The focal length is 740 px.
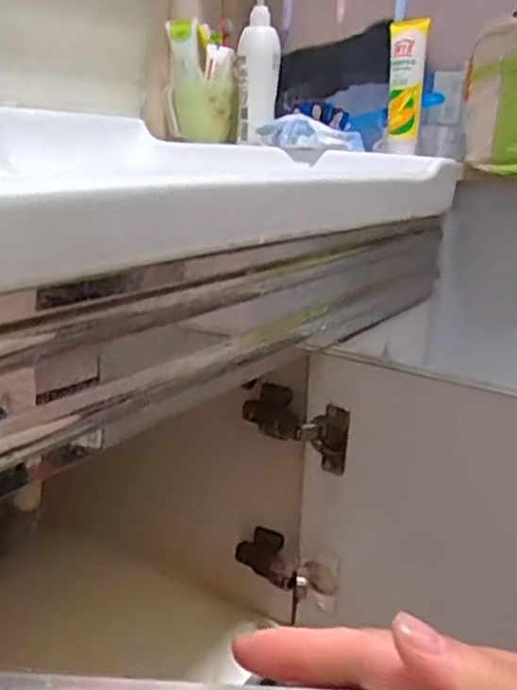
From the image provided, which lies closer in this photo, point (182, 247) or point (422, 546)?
point (182, 247)

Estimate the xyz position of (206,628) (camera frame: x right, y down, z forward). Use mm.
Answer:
(-52, 280, 746)

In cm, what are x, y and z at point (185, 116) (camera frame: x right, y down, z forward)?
(-10.2, -31.9, 102.0)

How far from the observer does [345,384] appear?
1.963 feet

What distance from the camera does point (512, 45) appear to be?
730 mm

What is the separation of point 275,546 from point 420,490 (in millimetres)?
163

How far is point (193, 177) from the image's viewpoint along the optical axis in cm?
95.3

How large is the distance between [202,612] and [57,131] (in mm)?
577

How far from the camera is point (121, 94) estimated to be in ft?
3.340

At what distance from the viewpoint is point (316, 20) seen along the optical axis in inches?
43.92

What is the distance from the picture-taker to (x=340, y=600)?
2.160 ft

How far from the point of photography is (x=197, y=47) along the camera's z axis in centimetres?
100.2

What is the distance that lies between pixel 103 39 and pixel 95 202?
28.99 inches

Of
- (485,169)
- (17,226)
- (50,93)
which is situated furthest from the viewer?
(50,93)

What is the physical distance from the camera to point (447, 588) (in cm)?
60.8

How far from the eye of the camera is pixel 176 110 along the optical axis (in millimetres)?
1024

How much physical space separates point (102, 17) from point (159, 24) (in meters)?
0.103

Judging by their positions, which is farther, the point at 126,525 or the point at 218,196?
the point at 126,525

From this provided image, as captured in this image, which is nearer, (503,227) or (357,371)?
(357,371)

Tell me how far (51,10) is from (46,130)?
6.03 inches

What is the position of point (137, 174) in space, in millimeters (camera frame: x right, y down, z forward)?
(-167, -234, 1004)

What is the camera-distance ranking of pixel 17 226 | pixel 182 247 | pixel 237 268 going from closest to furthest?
pixel 17 226 < pixel 182 247 < pixel 237 268

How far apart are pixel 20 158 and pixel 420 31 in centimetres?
47.4
